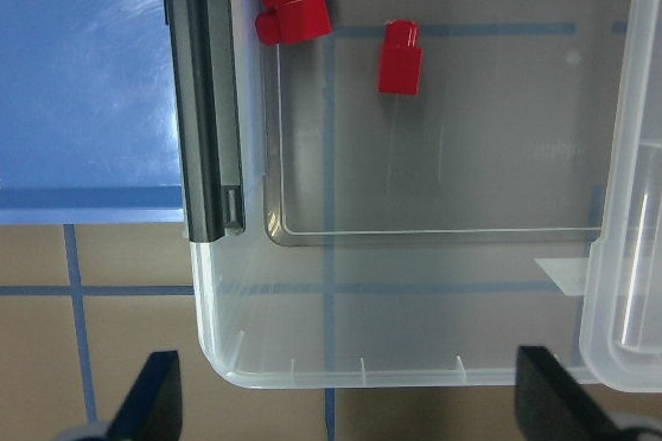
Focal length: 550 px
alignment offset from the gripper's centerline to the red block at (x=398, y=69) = Right 60 mm / up 100 mm.
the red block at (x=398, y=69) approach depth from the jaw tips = 283 mm.
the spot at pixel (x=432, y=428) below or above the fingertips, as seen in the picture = Below.
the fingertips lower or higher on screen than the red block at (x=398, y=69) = Lower.
